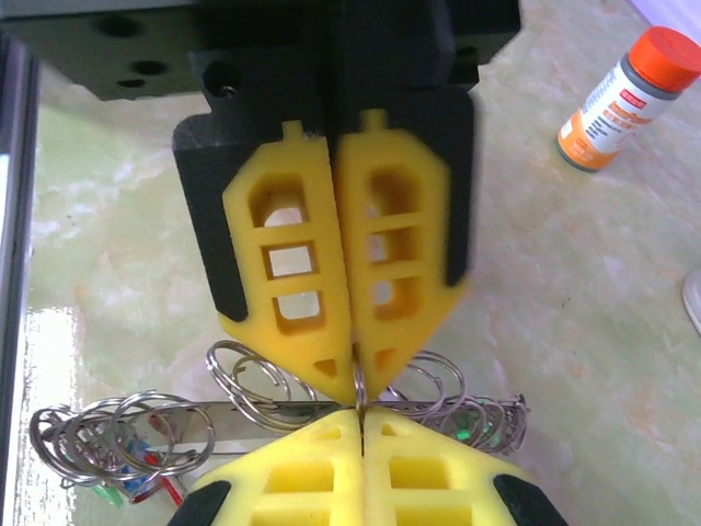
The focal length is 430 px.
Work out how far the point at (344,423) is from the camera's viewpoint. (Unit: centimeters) It's roughly 8.3 cm from the lens.
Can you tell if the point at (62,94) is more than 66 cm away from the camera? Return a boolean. false
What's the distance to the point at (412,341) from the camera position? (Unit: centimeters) The depth is 9.6 cm.
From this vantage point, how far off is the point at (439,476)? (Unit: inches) That's 2.8 in.
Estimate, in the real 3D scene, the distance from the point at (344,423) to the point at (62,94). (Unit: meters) I get 0.325 m.
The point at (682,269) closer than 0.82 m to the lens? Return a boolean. true
